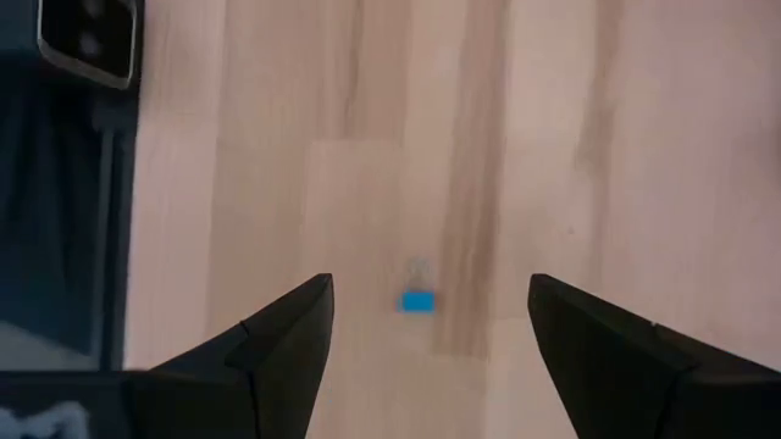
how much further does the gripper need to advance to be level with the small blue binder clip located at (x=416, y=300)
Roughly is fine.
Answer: About 3 inches, forward only.
